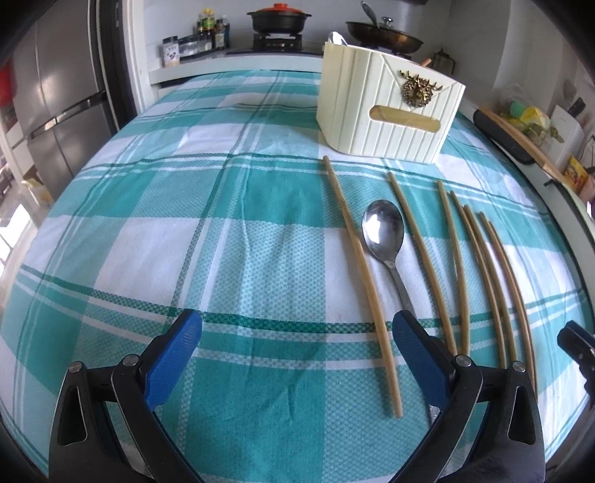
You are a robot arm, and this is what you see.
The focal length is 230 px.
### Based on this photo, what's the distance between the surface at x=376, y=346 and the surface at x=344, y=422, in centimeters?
approximately 4.9 cm

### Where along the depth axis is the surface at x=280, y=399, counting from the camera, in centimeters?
approximately 10.0 cm

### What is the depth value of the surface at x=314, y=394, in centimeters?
approximately 10.3 cm

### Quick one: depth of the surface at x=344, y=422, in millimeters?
approximately 93 mm

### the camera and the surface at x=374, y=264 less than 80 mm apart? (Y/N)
N

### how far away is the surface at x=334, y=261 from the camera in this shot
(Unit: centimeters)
approximately 15.6 cm

